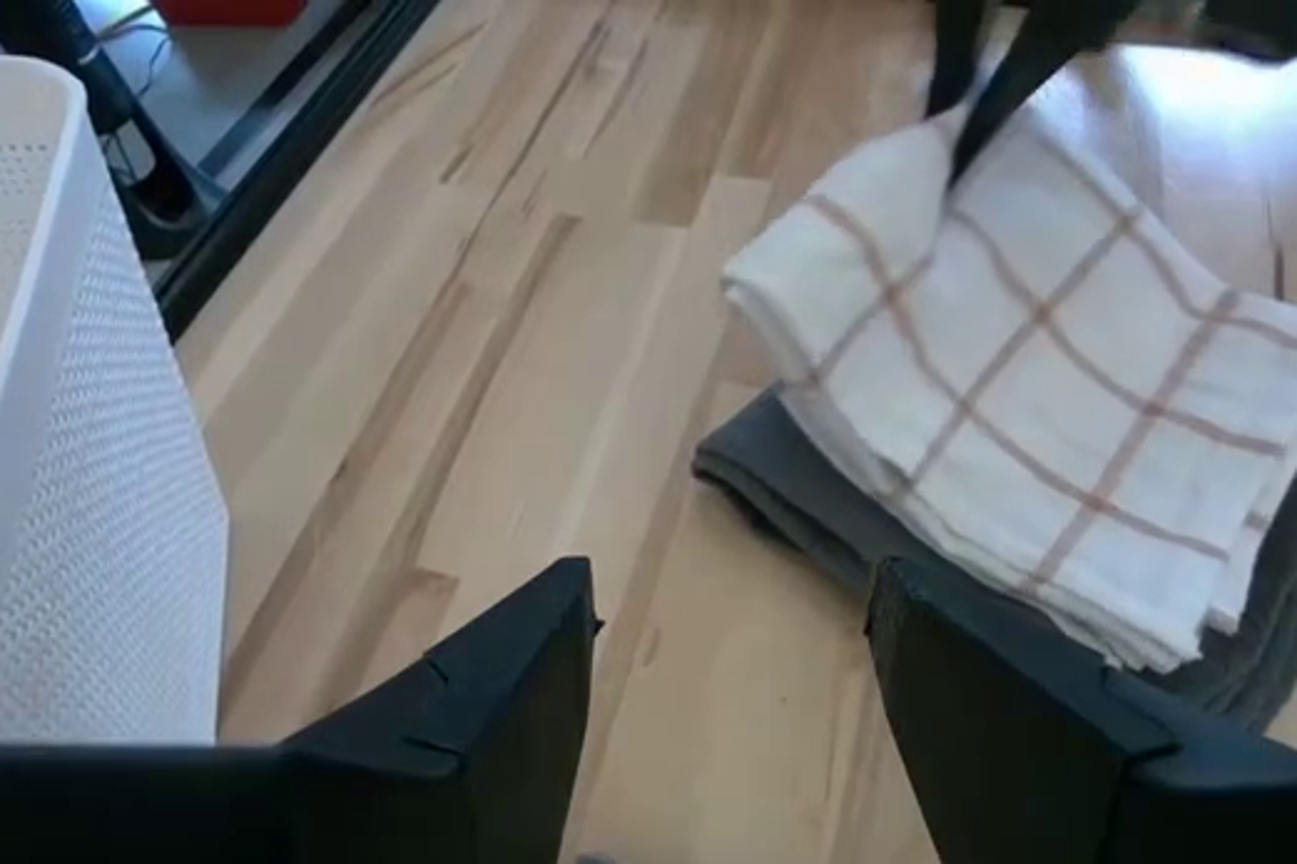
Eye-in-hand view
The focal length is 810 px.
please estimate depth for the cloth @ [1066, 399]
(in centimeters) In camera coordinates, the cloth @ [1066, 399] has a depth of 33.6 cm.
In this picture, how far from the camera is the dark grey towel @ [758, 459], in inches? The dark grey towel @ [758, 459] lies at roughly 13.9 in from the camera.
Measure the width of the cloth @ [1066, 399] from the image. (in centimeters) The cloth @ [1066, 399] is roughly 21.6 cm across.
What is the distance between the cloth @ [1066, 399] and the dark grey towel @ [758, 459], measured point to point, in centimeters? Measured point to point, the cloth @ [1066, 399] and the dark grey towel @ [758, 459] are 13.1 cm apart.
